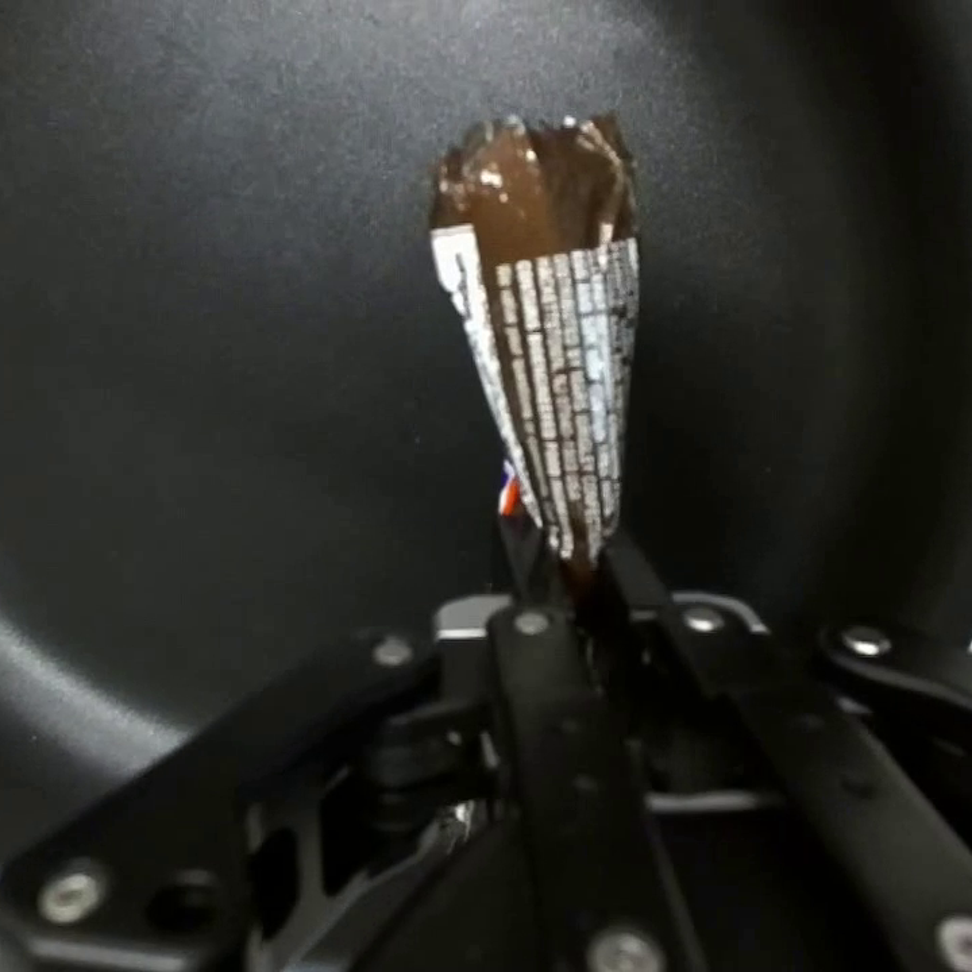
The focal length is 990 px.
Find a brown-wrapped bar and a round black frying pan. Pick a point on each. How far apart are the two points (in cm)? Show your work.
Brown-wrapped bar: pixel (560, 343), depth ≈ 14.0 cm
Round black frying pan: pixel (155, 353), depth ≈ 23.9 cm
Difference in the image plane ≈ 8.1 cm
Depth difference = 23.9 - 14.0 = 9.9 cm
Straight-line distance = √(difference in the image plane² + depth difference²) = √(8.1² + 9.9²) = 12.8 cm
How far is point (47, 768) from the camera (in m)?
0.26
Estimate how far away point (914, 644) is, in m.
0.12
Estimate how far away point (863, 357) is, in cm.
19.7
